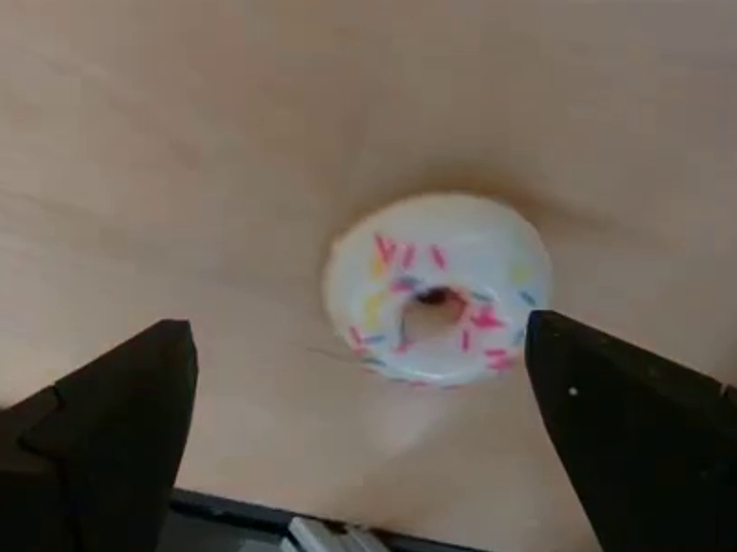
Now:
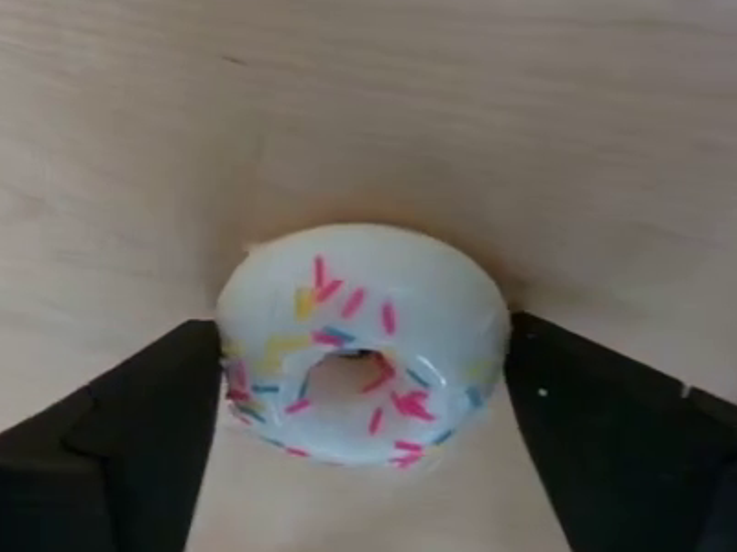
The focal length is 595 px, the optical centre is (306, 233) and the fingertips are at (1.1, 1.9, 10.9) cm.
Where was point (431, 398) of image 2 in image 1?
[496, 309]
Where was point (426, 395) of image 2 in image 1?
[491, 307]
